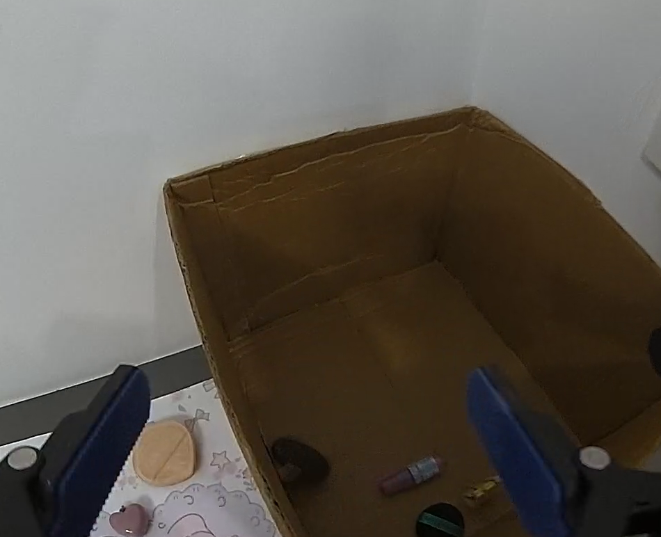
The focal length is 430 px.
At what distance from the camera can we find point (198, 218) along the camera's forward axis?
30.1cm

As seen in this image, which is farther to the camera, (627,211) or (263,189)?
(263,189)

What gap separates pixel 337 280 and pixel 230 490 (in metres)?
0.23

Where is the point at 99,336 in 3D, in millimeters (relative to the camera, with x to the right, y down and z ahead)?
(-218, 67, 359)

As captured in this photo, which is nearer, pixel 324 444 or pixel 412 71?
pixel 412 71

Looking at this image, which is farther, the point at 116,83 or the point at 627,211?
the point at 627,211

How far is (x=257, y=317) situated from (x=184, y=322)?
0.244 feet

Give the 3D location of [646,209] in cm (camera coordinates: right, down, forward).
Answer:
(21.1, -3.6, 22.6)

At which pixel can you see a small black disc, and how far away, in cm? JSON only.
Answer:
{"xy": [440, 523], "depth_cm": 29.8}

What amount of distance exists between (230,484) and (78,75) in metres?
0.35

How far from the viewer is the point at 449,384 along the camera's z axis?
39.6 cm

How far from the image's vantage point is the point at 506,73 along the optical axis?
29.9 centimetres

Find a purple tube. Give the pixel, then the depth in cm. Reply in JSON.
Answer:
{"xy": [409, 475], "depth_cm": 32.6}

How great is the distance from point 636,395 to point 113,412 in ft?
1.16

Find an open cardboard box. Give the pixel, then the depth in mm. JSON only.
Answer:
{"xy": [333, 222], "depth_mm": 374}

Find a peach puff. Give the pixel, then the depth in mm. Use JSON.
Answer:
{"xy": [165, 451], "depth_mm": 346}

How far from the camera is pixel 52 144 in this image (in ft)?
0.70

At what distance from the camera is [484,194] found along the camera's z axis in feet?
1.23

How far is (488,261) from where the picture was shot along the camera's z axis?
0.41m

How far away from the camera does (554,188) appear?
0.970 ft

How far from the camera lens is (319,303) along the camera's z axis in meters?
0.45

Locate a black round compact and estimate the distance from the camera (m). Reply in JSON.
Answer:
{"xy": [298, 462], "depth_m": 0.346}

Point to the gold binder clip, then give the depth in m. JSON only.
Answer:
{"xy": [483, 490], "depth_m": 0.323}
